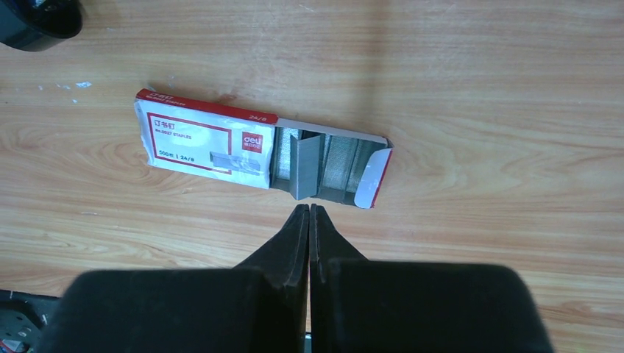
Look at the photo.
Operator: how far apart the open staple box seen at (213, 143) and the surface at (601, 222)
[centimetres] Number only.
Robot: 20.1
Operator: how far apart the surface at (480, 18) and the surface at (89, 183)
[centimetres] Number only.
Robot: 23.2
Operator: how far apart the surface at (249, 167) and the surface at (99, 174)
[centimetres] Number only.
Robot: 10.8
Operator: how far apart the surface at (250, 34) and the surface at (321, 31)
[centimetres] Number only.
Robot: 3.0
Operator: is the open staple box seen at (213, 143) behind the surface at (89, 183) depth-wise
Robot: no
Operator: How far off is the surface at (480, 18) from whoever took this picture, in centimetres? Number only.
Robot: 11.7
